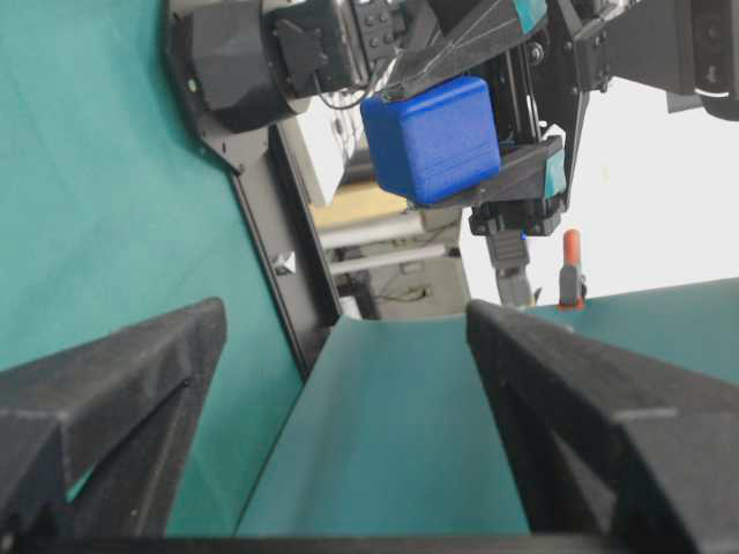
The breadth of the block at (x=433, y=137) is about 52 mm.
